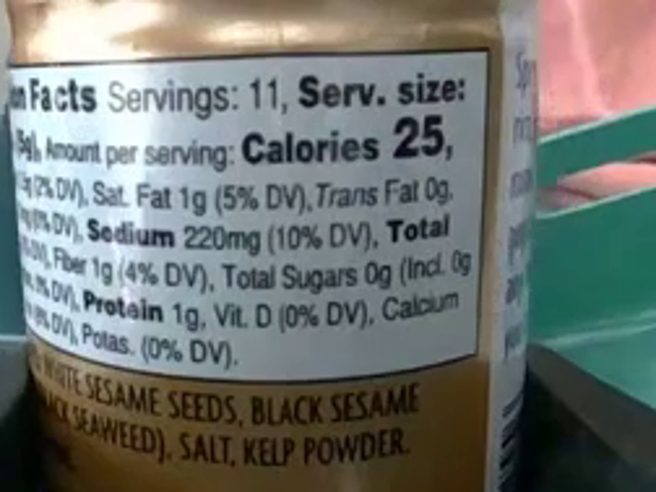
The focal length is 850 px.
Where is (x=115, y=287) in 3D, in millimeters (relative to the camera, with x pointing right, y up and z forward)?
(-20, -4, 76)

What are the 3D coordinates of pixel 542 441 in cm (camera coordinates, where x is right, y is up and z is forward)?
(2.2, -2.0, 9.2)

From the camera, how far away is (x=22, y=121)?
8.2cm

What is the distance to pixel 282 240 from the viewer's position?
73mm

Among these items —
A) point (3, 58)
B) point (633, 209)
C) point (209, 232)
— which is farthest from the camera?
point (3, 58)

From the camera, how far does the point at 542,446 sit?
92 millimetres

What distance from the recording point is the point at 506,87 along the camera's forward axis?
0.263ft

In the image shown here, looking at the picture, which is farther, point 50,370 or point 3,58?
point 3,58

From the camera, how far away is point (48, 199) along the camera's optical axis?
80mm

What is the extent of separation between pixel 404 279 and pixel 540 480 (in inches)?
1.22

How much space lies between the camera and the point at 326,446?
77 mm

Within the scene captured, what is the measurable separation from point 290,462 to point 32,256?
0.112ft

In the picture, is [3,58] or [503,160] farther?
[3,58]

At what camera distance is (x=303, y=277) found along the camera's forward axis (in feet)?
0.24

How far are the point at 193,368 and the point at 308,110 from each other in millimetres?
25

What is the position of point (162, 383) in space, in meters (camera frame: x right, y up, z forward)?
(-0.015, -0.013, 0.077)

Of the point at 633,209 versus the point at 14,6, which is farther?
the point at 633,209

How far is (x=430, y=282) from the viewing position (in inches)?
3.06

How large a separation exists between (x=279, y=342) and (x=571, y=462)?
0.107 ft

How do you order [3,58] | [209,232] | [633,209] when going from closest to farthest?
[209,232], [633,209], [3,58]

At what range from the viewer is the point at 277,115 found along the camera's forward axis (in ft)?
0.23
